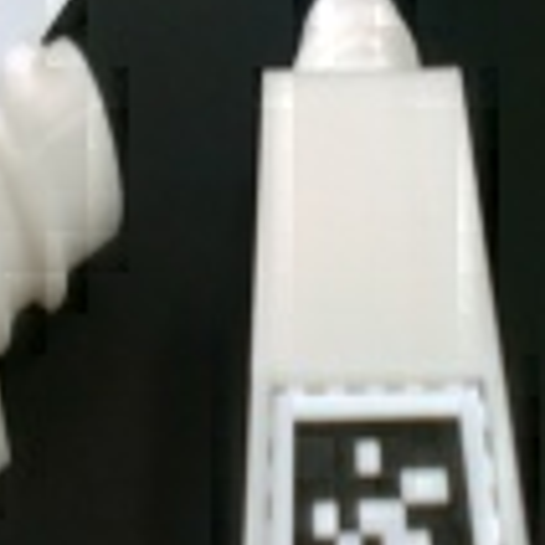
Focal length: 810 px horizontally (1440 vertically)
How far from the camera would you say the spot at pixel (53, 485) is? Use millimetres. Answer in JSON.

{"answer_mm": 128}

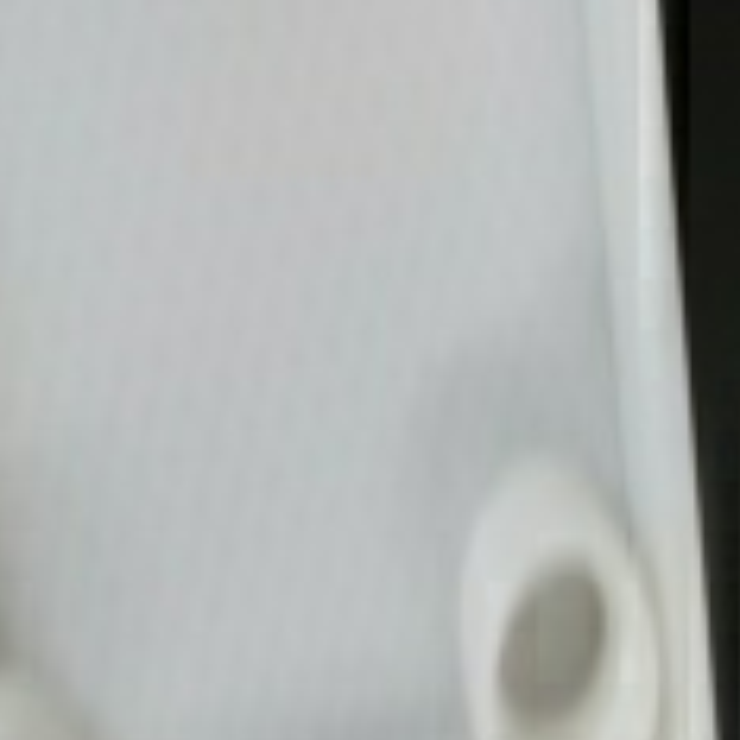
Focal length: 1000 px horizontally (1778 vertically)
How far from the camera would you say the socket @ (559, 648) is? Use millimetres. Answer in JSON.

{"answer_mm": 193}

